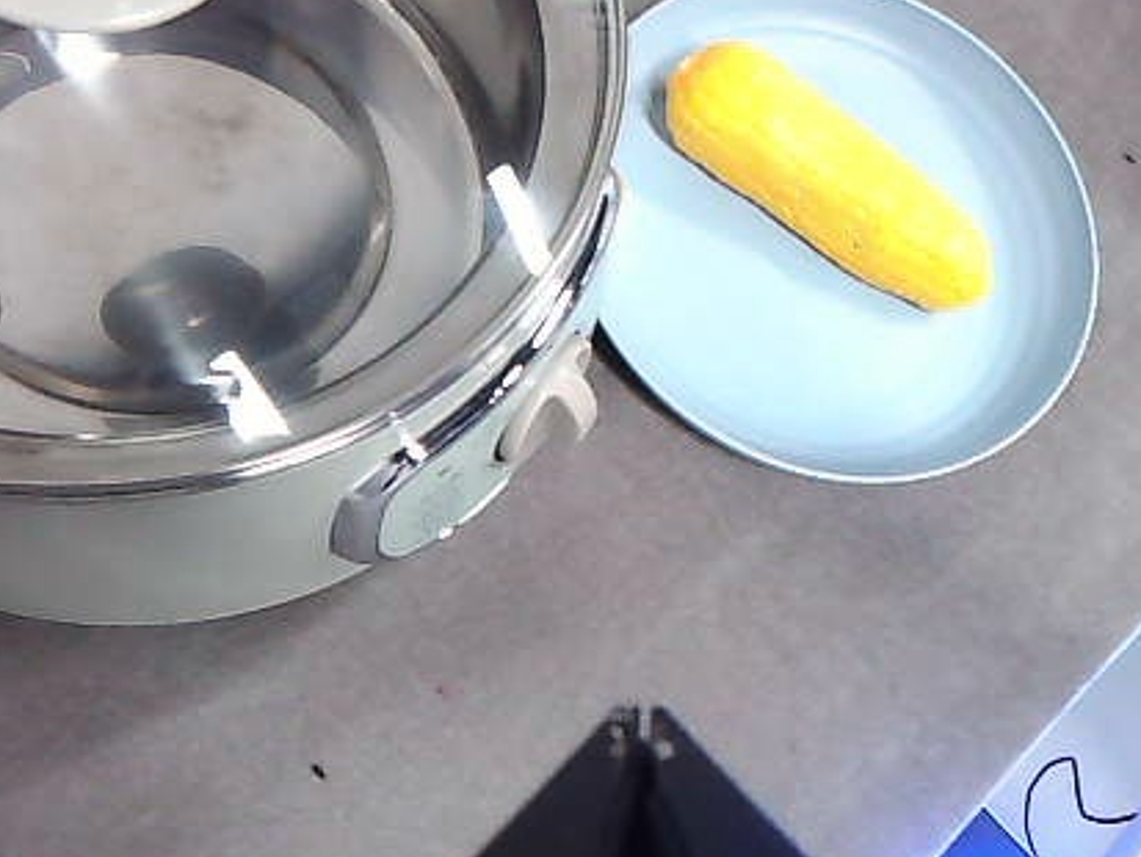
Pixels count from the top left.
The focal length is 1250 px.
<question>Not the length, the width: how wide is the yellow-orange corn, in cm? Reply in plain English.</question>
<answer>About 4.4 cm.</answer>
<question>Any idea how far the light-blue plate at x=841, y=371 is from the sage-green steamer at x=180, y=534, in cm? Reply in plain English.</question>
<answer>24.5 cm</answer>
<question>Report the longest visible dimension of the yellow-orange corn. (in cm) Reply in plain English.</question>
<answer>13.4 cm.</answer>
